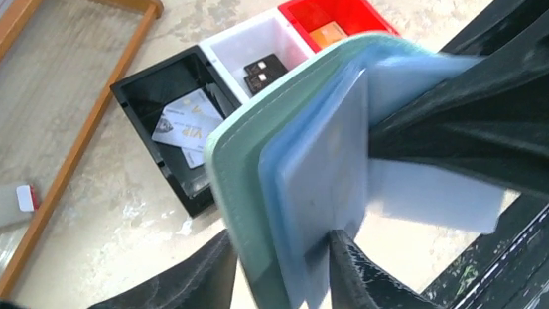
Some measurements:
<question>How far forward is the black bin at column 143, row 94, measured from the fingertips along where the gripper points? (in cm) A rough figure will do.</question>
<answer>33 centimeters</answer>
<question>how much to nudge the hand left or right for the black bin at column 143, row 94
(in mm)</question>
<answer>198 millimeters left</answer>
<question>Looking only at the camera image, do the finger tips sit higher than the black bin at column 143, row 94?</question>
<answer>no</answer>
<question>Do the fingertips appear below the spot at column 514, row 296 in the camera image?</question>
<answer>no</answer>
